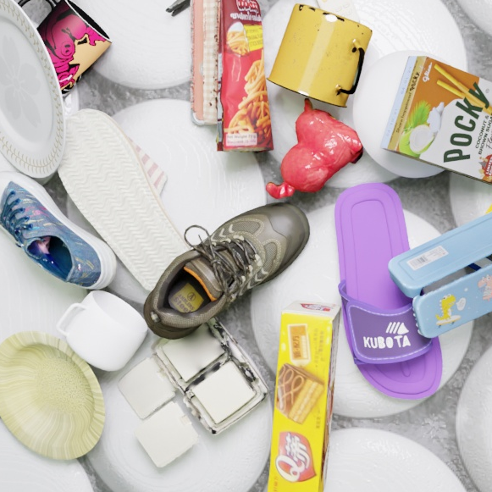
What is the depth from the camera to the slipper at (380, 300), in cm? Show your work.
Edges: (351, 187), (410, 399)
Actual size across the view ≈ 26.0 cm
Size in the image = sqrt((410 - 351)^2 + (399 - 187)^2) = 220 px
Focal length ≈ 780 px
Distance from the camera = focal length * actual size / size in the image = 780 * 26.0 / 220 = 92.2 cm
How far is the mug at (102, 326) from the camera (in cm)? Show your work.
Edges: (70, 306), (132, 356)
Actual size across the view ≈ 10.3 cm
Size in the image = sqrt((132 - 70)^2 + (356 - 306)^2) = 80 px
Distance from the camera = focal length * actual size / size in the image = 780 * 10.3 / 80 = 100.4 cm
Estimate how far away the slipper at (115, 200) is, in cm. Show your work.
Edges: (66, 119), (179, 255)
Actual size across the view ≈ 22.9 cm
Size in the image = sqrt((179 - 66)^2 + (255 - 119)^2) = 177 px
Distance from the camera = focal length * actual size / size in the image = 780 * 22.9 / 177 = 100.9 cm
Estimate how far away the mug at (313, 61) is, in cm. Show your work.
Edges: (336, 15), (306, 97)
Actual size across the view ≈ 10.0 cm
Size in the image = sqrt((336 - 306)^2 + (97 - 15)^2) = 87 px
Distance from the camera = focal length * actual size / size in the image = 780 * 10.0 / 87 = 89.7 cm
